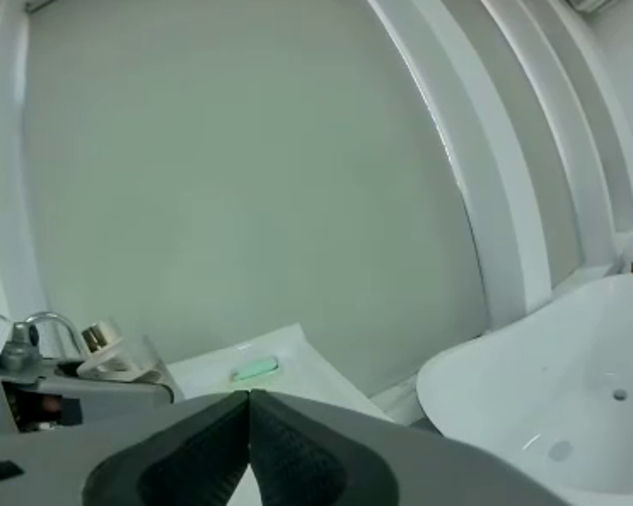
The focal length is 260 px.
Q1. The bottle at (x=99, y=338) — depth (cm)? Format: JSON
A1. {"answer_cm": 15.5}

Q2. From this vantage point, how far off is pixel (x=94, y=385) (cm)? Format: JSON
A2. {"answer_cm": 12.0}

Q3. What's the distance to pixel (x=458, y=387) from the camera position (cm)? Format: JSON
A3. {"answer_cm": 63.7}

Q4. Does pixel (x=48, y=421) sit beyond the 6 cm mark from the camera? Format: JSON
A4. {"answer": true}

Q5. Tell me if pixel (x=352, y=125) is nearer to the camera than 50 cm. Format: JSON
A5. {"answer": false}

